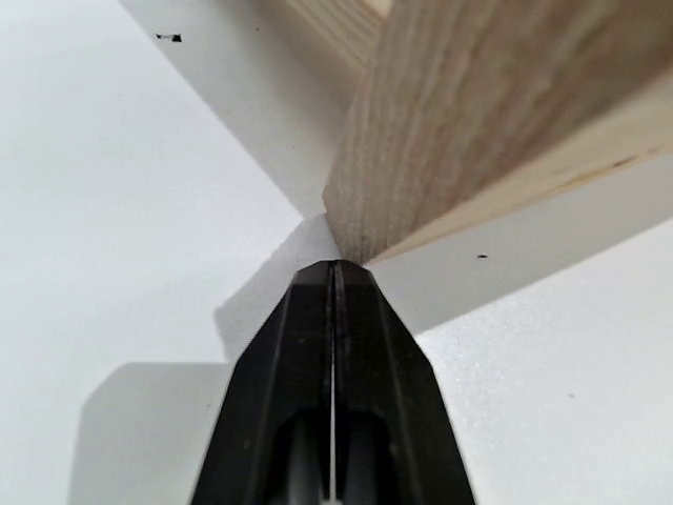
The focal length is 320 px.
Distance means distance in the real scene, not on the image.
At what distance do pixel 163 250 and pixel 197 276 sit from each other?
0.045 ft

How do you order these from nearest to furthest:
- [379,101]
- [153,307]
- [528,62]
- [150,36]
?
[528,62], [379,101], [153,307], [150,36]

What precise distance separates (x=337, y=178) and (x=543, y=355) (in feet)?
0.27

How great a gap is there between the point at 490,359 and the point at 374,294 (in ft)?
0.16

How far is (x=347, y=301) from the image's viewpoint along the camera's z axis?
0.228 feet

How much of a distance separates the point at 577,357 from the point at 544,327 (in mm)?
12

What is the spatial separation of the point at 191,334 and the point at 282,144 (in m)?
0.07

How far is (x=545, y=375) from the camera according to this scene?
0.09 metres

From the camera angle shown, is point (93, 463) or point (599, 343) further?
point (599, 343)

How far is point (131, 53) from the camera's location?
0.433 feet

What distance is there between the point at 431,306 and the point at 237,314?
59 mm

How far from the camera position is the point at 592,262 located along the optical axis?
0.11 meters

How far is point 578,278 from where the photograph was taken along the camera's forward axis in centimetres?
10.9

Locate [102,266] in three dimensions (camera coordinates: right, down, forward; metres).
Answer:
(-0.069, 0.001, 0.095)

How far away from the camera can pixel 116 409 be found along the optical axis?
8.1 centimetres

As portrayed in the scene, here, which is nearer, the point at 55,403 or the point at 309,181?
the point at 55,403

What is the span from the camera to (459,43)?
0.05 metres

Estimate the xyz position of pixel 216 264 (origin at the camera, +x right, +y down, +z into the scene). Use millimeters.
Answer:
(-37, 0, 99)

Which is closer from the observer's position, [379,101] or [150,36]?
[379,101]

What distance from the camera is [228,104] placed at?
0.12m

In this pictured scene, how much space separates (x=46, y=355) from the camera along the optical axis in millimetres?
84

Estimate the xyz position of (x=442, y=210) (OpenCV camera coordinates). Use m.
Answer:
(0.021, -0.010, 0.061)

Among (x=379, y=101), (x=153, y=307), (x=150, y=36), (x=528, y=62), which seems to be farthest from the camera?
(x=150, y=36)
